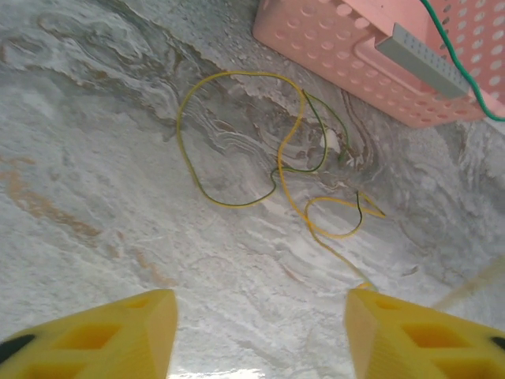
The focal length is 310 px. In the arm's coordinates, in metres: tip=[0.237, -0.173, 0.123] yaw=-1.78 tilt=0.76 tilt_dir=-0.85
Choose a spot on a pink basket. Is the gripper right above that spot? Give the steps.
Pink basket: at (332, 37)
Spot straight below the gripper: (170, 269)
Error right in the image ≈ 0.085 m
Error up in the image ≈ 0.148 m
Image right, in the arm's axes = (cos(yaw), sin(yaw)) = (cos(-1.78), sin(-1.78)) = (-0.208, -0.978)
Image up, in the arm's axes = (-sin(yaw), cos(yaw)) = (0.978, -0.208)
Move = error right × image right + error up × image up = 0.085 × (-0.208, -0.978) + 0.148 × (0.978, -0.208) = (0.127, -0.114) m
New position = tip + move = (0.237, -0.173) + (0.127, -0.114) = (0.364, -0.287) m
Distance to move = √(0.127² + (-0.114)²) = 0.171 m
Lined up (within 0.02 m)? 0.171 ≥ 0.02, so no
